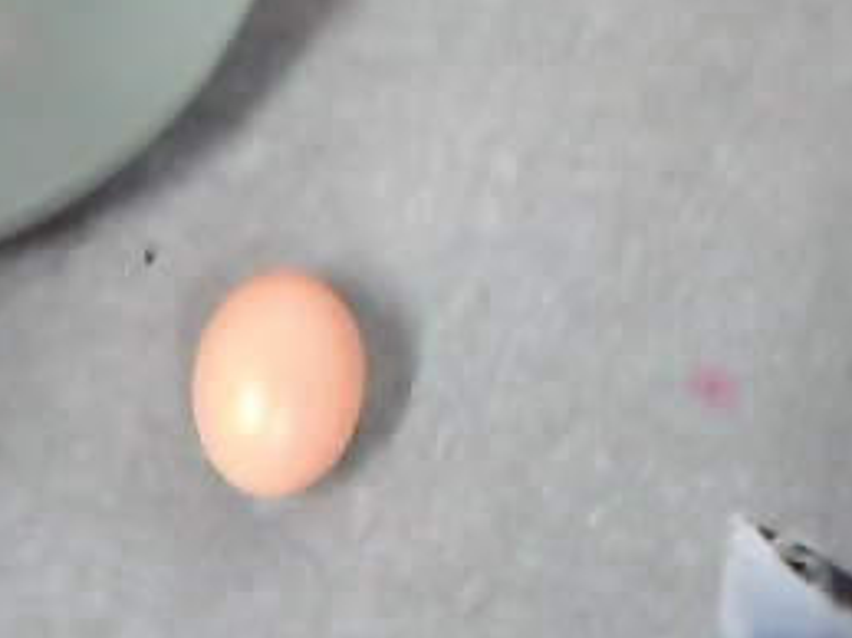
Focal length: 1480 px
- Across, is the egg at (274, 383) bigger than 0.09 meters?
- no
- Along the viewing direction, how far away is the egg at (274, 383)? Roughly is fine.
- Estimated at 0.36 meters.
